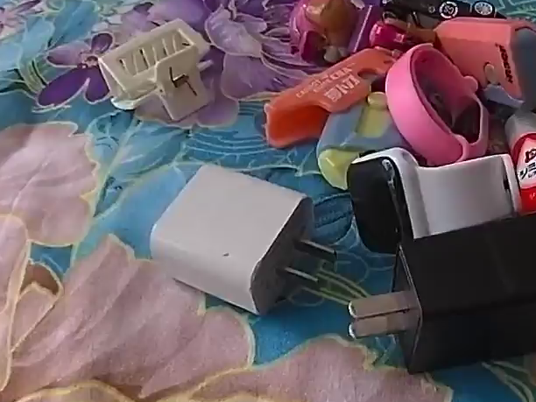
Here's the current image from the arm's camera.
(1) A person facing toward the camera: which side of the white plug adapter at <232, 233> is the black plug adapter at <499, 289> on for them, right or left?
Solution: left
(2) After trading the spots of the black plug adapter at <499, 289> and the white plug adapter at <232, 233>, which way would the black plug adapter at <499, 289> have moved in the picture, right or left?
Solution: left
